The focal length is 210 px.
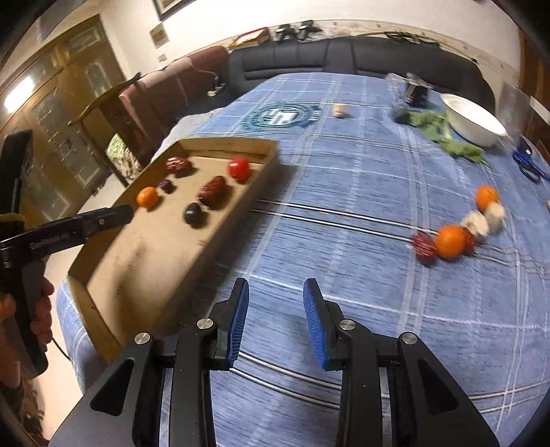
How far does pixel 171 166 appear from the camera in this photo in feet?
0.938

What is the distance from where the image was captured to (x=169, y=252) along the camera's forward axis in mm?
214

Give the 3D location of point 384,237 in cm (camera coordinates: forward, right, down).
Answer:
(17.7, 10.3, 0.7)

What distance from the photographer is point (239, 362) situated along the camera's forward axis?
0.139 meters

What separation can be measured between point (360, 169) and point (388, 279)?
140mm

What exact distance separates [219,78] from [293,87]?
1246 millimetres

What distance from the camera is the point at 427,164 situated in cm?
21.5

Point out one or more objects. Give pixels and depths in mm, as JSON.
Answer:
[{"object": "tablecloth", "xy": [361, 179], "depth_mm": 224}]

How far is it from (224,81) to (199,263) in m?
1.669

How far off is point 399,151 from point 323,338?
272 mm

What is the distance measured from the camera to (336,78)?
45.4 cm

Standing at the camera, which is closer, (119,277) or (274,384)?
(274,384)

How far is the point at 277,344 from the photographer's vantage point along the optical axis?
14.4 cm

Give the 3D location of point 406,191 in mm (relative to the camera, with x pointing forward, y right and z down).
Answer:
(200, 149, -43)

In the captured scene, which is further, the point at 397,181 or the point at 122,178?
the point at 122,178

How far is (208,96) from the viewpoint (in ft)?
4.276

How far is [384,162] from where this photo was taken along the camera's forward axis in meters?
0.231

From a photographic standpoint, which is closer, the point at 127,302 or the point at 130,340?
the point at 130,340
